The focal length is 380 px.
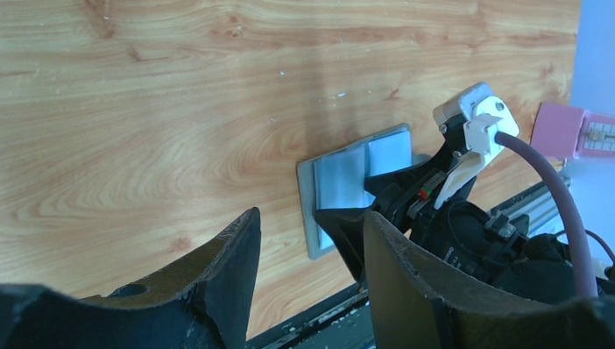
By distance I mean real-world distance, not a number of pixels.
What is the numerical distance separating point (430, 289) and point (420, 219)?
0.191 meters

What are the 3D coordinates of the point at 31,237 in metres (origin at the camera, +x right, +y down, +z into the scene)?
(-0.172, 0.039, 0.237)

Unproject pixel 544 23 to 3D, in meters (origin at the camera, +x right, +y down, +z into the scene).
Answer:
(0.378, -0.241, 0.589)

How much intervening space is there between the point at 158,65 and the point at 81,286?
16.0 centimetres

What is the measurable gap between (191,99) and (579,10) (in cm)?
72.7

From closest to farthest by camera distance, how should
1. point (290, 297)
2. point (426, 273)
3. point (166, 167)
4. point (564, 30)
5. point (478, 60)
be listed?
point (426, 273) < point (166, 167) < point (290, 297) < point (478, 60) < point (564, 30)

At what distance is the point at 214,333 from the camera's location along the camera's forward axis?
0.078m

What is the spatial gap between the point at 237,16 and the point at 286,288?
0.248 m

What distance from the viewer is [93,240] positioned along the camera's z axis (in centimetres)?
25.9

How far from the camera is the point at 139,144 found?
0.264m

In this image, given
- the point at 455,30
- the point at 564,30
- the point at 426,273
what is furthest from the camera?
the point at 564,30

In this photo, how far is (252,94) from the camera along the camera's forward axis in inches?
12.16

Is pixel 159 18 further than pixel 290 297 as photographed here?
No

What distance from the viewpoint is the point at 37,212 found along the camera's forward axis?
0.775 ft

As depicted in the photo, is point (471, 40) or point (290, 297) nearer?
point (290, 297)

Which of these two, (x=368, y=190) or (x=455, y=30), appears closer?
(x=368, y=190)

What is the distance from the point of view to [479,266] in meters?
0.256

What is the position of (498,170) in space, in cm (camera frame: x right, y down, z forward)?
(30.2, -0.6, 58.9)

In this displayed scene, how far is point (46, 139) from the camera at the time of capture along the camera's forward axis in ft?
0.761

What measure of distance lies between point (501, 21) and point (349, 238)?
1.310 feet

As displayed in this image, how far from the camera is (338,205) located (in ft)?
1.239

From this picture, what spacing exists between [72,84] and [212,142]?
99 mm

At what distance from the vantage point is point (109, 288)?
0.271 meters
